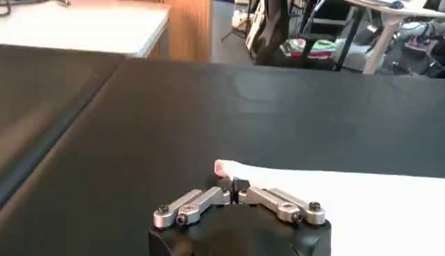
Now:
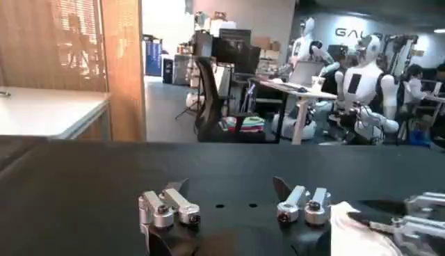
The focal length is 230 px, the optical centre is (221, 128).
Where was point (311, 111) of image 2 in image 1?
[395, 35]
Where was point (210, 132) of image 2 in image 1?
[271, 56]
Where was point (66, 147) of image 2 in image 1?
[153, 67]
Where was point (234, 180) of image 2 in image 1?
[377, 124]
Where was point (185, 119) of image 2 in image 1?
[233, 41]
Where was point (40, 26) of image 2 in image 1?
out of view
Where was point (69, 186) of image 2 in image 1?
[177, 117]
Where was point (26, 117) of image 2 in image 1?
[96, 29]
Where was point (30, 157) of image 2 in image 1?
[120, 78]
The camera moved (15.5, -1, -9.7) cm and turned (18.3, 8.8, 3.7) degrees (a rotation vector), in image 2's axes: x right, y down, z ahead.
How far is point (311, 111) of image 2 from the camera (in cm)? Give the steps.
Match in image 1: (395, 35)
Lens distortion: small
With the camera's turn undone = (395, 35) rotated by (-18.3, -8.8, -3.7) degrees = (332, 110)
Parallax in x = 332 - 311 = 21 px
Pixels from centre = 332 - 221 = 111 px
Depth = (focal length * move right - pixels from centre * move ahead) / parallax = (230 * 15.5 - 111 * (-9.7)) / 21 = (3565 - (-1076.7)) / 21 = 4641.7 / 21 = 221.0 cm
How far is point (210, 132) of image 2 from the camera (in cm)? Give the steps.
Match in image 1: (271, 56)
Lens distortion: small
With the camera's turn undone = (271, 56) rotated by (-18.3, -8.8, -3.7) degrees = (231, 131)
Parallax in x = 231 - 210 = 21 px
Pixels from centre = 231 - 221 = 10 px
Depth = (focal length * move right - pixels from centre * move ahead) / parallax = (230 * 15.5 - 10 * (-9.7)) / 21 = (3565 - (-97)) / 21 = 3662 / 21 = 174.4 cm
